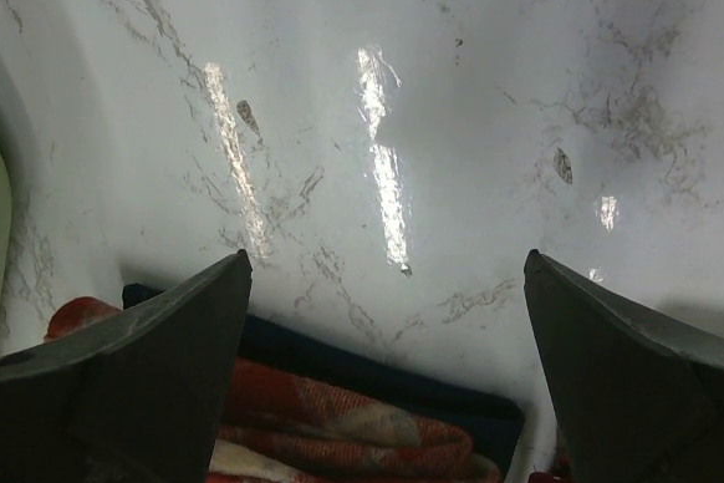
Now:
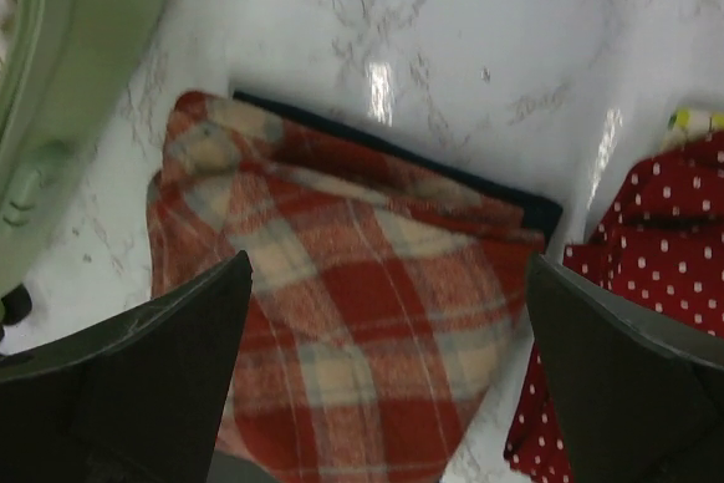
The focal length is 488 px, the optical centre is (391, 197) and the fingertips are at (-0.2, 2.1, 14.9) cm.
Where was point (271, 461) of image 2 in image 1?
out of view
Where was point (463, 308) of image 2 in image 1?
out of view
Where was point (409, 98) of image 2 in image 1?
[322, 291]
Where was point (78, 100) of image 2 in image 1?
out of view
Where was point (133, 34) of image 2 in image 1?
out of view
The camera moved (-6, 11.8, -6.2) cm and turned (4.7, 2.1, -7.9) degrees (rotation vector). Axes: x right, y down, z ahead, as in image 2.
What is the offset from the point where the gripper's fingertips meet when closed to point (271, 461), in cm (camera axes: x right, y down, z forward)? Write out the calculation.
Match in image 1: out of view, so can't triangulate
Depth by eye ≈ 30.6 cm
Right of the camera ≈ -7.6 cm
Down from the camera ≈ 16.7 cm
From the fingertips = (right, down, depth) − fingertips = (-7.6, 16.7, 30.6) − (-0.2, 2.1, 14.9) = (-7.4, 14.6, 15.7) cm
Is that point where the fingertips would close? no
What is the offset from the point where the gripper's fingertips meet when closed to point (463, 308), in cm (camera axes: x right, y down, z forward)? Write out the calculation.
Match in image 1: out of view, so can't triangulate
Depth by eye ≈ 25.7 cm
Right of the camera = (x − centre x) × depth ÷ focal length = (463 − 391) × 25.7 ÷ 488 = 3.8 cm
Down from the camera = (y − centre y) × depth ÷ focal length = (308 − 197) × 25.7 ÷ 488 = 5.8 cm
From the fingertips = (right, down, depth) − fingertips = (3.8, 5.8, 25.7) − (-0.2, 2.1, 14.9) = (4.0, 3.7, 10.8) cm
Is that point where the fingertips would close? no
